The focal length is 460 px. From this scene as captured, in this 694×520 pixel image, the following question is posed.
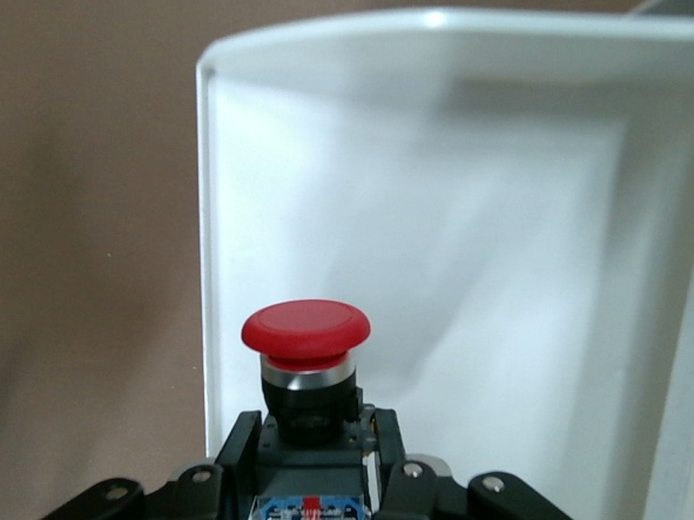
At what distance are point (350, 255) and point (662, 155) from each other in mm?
172

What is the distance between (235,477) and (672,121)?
0.850 ft

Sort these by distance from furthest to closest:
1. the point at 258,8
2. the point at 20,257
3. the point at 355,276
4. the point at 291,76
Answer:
1. the point at 20,257
2. the point at 258,8
3. the point at 355,276
4. the point at 291,76

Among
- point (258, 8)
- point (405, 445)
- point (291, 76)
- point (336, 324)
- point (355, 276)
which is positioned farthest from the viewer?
point (258, 8)

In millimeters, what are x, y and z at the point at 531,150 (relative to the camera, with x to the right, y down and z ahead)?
(98, -58, 241)

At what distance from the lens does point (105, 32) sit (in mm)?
316

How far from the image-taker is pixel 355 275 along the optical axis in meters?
0.256

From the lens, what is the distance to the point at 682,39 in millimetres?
188

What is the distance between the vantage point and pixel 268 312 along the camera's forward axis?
149 mm

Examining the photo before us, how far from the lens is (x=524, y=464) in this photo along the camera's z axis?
0.285 m

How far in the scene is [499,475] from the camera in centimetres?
10.9

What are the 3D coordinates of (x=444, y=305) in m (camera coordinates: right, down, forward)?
(0.056, 0.026, 0.261)

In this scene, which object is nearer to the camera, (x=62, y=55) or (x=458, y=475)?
(x=458, y=475)

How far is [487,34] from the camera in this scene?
0.216m

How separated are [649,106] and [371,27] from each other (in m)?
0.147

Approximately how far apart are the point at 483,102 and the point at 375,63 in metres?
0.059

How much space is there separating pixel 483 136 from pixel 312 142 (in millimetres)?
90

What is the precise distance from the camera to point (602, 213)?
0.817 feet

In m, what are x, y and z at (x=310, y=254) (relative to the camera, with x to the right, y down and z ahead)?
(-0.020, -0.003, 0.253)

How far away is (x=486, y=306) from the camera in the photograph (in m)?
0.261

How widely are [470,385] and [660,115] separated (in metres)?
0.177

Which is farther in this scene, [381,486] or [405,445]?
[405,445]

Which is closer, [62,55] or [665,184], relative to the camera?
[665,184]
